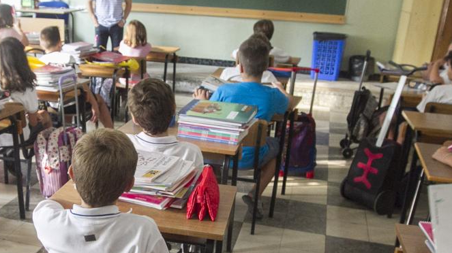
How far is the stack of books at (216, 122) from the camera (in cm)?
255.1
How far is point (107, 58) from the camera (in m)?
4.95
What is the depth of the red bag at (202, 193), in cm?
172.1
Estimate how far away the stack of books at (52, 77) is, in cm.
365.0
